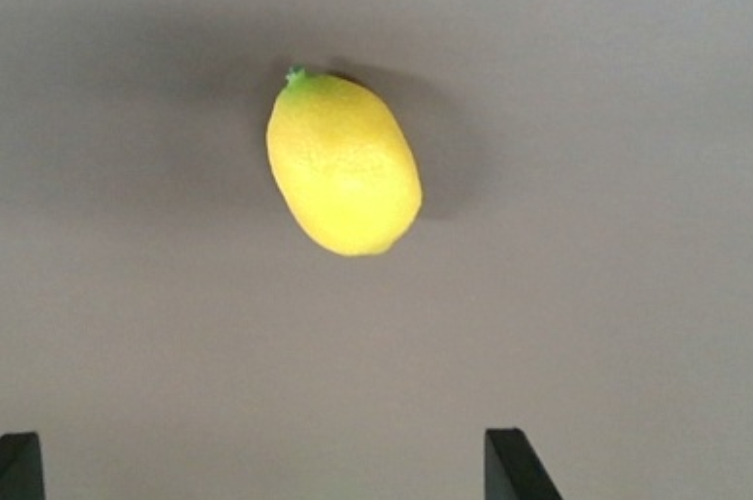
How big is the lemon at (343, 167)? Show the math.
Actual span ≈ 9.2 cm
Opposite edges: (294, 68), (385, 250)
Apparent span = √((385 - 294)² + (250 - 68)²) = 203 px
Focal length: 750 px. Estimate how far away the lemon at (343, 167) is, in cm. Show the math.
Depth = focal length × actual span / apparent span = 750 × 9.2 / 203 = 34.0 cm
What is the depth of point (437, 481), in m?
0.497
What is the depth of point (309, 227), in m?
0.330
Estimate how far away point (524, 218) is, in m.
0.378
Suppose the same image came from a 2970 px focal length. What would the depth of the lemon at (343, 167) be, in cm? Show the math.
Depth = focal length × actual span / apparent span = 2970 × 9.2 / 203 = 134.6 cm
